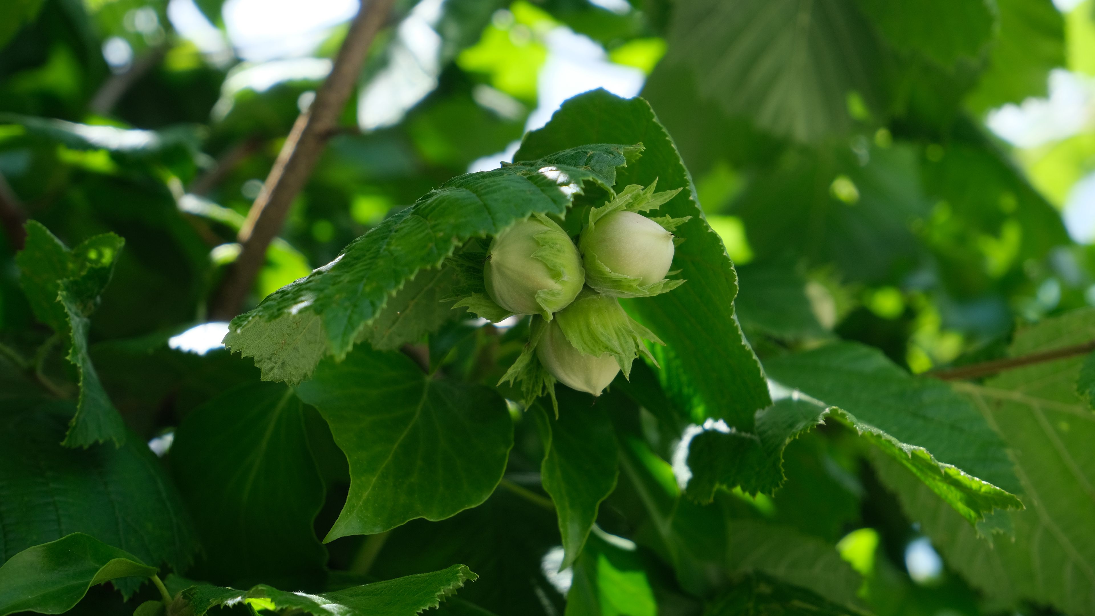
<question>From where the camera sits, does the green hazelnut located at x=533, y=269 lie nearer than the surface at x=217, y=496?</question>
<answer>yes</answer>
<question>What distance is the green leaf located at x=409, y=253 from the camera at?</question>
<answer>17.2 centimeters</answer>
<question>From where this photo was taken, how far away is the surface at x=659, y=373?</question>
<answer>23.4 centimeters</answer>
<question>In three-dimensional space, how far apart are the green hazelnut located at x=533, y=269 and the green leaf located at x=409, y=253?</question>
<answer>2.3 centimeters</answer>
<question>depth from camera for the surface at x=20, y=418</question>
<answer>23.9 centimeters</answer>
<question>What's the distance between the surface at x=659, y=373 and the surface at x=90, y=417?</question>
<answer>12.7 centimeters</answer>
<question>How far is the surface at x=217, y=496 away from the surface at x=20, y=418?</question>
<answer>5.0 centimeters</answer>
